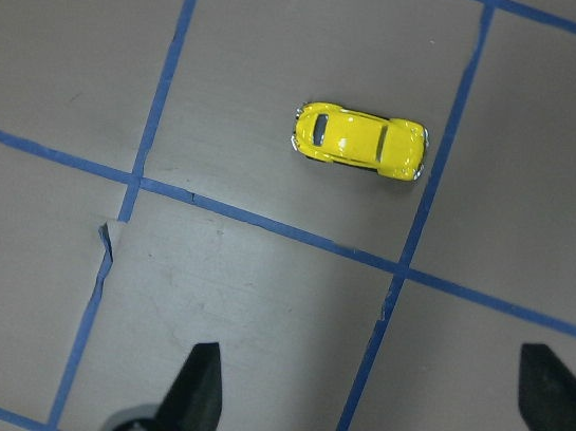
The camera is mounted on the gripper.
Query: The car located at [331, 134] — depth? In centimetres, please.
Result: 38.5 centimetres
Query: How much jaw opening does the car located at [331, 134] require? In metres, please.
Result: 0.044 metres
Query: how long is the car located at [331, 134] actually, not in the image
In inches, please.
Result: 4.2 inches
